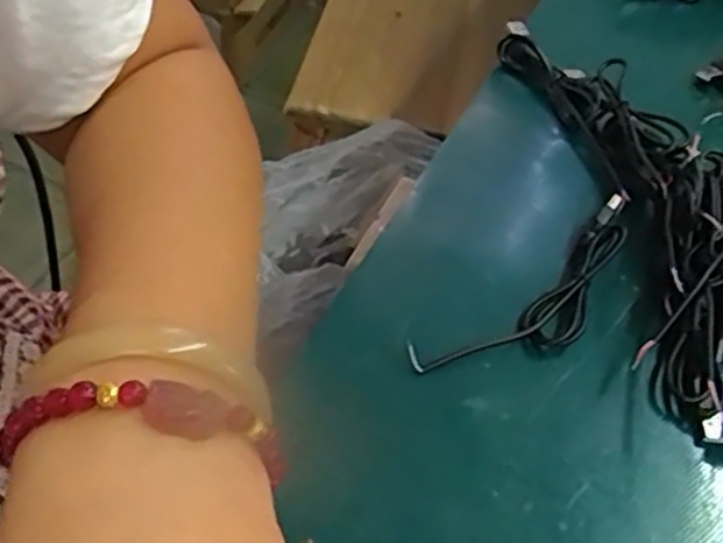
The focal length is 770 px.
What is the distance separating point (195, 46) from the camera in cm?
31.6

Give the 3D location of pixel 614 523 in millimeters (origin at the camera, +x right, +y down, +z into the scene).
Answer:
(95, 94, 290)

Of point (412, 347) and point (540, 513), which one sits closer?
point (540, 513)

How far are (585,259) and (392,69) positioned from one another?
552 mm

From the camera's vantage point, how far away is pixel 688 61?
55.8cm

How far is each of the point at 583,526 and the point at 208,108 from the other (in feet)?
0.697

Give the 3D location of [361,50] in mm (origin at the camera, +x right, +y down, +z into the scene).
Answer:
(0, -255, 893)

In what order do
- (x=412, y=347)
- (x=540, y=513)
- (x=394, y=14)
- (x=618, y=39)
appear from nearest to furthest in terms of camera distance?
(x=540, y=513)
(x=412, y=347)
(x=618, y=39)
(x=394, y=14)

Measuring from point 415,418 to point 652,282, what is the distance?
144 mm

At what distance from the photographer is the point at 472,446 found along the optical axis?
30.3 cm

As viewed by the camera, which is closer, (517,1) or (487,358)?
(487,358)

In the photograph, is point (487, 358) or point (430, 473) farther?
point (487, 358)

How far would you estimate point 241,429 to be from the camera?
0.569 feet

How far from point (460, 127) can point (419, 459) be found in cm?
22.9

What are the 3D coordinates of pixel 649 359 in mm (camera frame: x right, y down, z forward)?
(125, 38, 338)

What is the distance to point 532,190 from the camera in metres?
0.417

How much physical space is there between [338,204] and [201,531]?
0.493 metres

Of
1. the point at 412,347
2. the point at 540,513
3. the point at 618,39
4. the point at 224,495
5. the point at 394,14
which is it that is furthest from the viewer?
the point at 394,14

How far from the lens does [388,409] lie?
0.309m

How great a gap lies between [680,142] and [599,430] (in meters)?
0.170

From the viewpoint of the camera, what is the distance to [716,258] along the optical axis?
1.122ft

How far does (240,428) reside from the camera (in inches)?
6.81

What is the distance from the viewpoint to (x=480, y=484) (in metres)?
0.293
